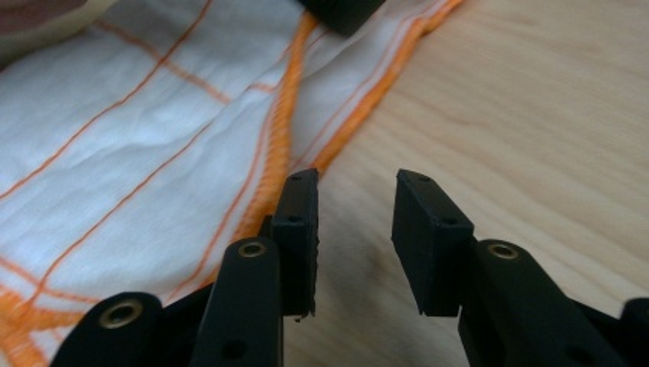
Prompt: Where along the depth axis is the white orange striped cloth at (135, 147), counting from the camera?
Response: 5 inches

